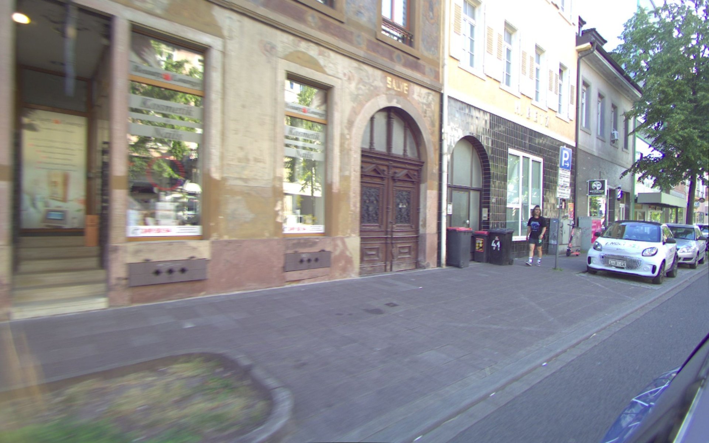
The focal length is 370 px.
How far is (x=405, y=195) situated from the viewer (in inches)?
364

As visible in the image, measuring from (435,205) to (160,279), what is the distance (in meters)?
6.71

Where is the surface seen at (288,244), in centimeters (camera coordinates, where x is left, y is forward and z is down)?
(111, 668, 48)

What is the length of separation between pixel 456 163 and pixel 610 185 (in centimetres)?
1070

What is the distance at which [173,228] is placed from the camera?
5625 millimetres

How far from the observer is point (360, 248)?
7.84 m

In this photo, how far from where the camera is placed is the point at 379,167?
330 inches

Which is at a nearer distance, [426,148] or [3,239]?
[3,239]

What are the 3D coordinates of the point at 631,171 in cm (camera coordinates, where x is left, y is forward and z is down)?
(-1399, 1823, -221)

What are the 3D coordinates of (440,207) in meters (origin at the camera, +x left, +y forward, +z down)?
(-2.40, 9.69, -0.25)

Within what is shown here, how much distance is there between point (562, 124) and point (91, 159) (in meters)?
16.6

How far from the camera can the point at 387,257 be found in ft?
28.8

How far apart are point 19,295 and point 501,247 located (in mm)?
10558

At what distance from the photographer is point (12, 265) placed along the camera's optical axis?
14.0 ft

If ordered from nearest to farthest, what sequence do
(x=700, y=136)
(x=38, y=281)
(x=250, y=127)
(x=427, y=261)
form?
(x=38, y=281), (x=250, y=127), (x=427, y=261), (x=700, y=136)

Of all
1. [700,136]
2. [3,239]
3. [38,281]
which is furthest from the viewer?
[700,136]

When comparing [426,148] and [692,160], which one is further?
[692,160]

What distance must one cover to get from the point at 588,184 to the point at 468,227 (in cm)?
1090

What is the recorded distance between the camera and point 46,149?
692cm

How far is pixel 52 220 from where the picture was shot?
6.99 metres

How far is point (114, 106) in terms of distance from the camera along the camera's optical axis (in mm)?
4903

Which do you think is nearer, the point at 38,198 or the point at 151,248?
the point at 151,248

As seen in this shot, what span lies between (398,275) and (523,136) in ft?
25.7
